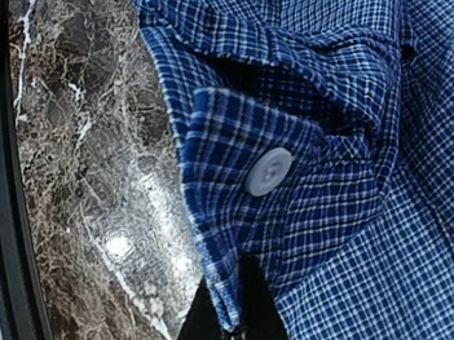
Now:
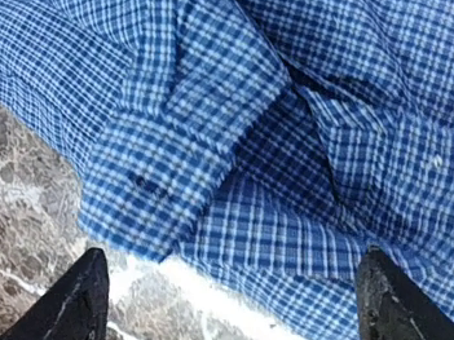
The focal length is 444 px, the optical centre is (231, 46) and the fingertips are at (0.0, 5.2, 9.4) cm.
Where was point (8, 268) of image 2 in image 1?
[99, 237]
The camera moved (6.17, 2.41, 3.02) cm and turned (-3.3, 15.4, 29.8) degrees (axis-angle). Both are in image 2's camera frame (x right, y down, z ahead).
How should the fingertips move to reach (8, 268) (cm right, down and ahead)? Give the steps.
Match in image 1: (99, 237)
Lens distortion: too large to triangulate
Depth ~ 25.7 cm
Right of the camera ~ -15.6 cm
Down from the camera ~ 15.6 cm
Offset = (right, down, depth) - fingertips = (-15.6, 15.6, 25.7) - (0.0, 5.2, 9.4) = (-15.6, 10.4, 16.3) cm
Between the fingers? no
